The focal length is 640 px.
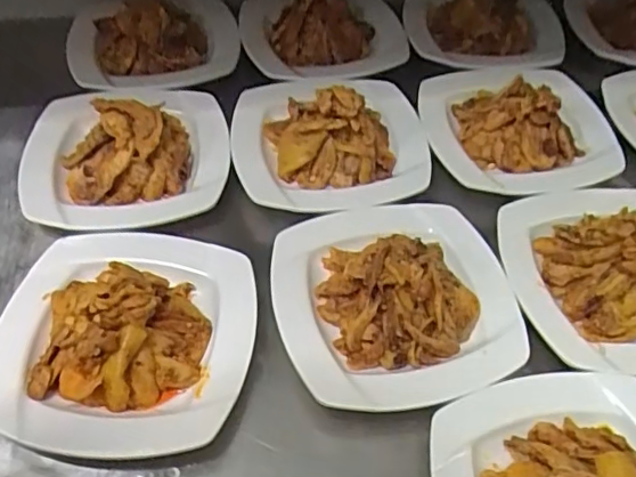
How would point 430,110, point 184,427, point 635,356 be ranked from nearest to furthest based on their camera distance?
1. point 184,427
2. point 635,356
3. point 430,110

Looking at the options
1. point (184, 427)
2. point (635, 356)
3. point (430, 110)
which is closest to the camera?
point (184, 427)

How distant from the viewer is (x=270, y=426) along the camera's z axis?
0.499m

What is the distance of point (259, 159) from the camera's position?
0.639 metres

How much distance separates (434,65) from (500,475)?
42.8 centimetres

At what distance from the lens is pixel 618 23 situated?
72.3 centimetres

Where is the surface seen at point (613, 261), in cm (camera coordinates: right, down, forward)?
(24.3, 1.9, 52.7)

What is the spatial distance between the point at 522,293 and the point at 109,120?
0.395 metres

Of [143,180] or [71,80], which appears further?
[71,80]

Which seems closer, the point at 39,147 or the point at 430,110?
the point at 39,147

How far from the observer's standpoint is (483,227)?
1.956 ft

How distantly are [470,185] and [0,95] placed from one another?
0.516 metres

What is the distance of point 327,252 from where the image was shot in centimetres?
56.3

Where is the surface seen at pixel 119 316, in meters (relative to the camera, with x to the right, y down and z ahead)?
(-0.146, 0.057, 0.470)

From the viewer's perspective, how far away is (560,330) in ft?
1.735

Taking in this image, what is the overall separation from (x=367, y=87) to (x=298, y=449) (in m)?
0.370

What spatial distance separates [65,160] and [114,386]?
24.1 cm

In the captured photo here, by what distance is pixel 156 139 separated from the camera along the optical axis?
0.584 m

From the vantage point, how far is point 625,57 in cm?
75.4

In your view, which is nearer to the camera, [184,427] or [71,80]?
[184,427]

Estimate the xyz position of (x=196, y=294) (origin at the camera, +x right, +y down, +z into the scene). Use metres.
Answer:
(-0.101, 0.047, 0.536)

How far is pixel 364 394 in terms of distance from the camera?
1.604ft

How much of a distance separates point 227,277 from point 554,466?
0.287 meters
